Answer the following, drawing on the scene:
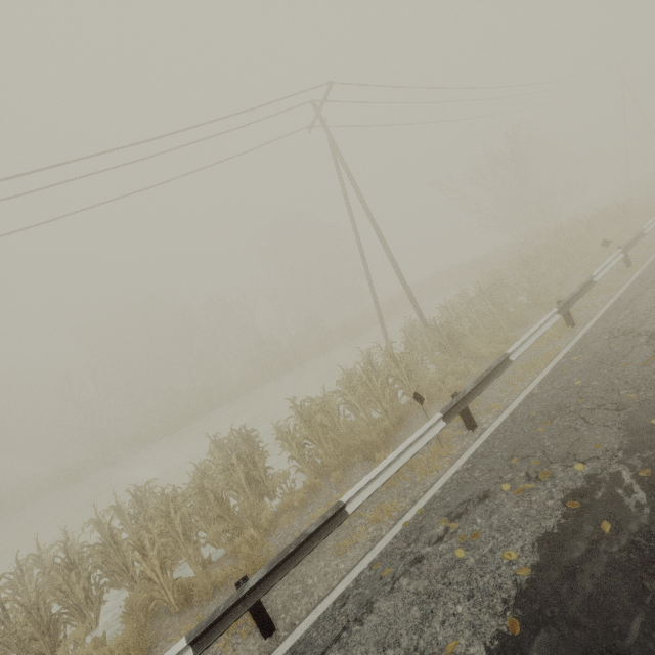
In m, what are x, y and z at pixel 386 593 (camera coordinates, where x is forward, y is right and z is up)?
(4.11, 0.74, -3.33)

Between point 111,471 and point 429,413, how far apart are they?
28022mm

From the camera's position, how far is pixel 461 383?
8.96 m

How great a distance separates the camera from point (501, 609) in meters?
3.27

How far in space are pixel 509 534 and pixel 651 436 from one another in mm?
2341

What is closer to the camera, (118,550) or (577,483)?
(577,483)

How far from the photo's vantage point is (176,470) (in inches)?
688

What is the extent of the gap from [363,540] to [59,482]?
33.6 meters

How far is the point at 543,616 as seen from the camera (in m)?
3.04

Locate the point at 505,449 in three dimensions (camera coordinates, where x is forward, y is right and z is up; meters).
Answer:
(5.55, 3.01, -2.07)

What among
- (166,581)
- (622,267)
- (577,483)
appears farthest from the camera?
(622,267)

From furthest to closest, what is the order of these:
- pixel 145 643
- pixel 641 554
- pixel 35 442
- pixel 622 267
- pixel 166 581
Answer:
pixel 35 442 → pixel 622 267 → pixel 166 581 → pixel 145 643 → pixel 641 554

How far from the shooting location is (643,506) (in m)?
3.53

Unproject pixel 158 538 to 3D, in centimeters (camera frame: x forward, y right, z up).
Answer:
(794, -411, -512)

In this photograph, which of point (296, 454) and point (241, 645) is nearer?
point (241, 645)

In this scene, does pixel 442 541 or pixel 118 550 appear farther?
pixel 118 550

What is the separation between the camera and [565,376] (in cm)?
679

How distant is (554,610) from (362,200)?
14796mm

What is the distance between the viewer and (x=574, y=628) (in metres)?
2.85
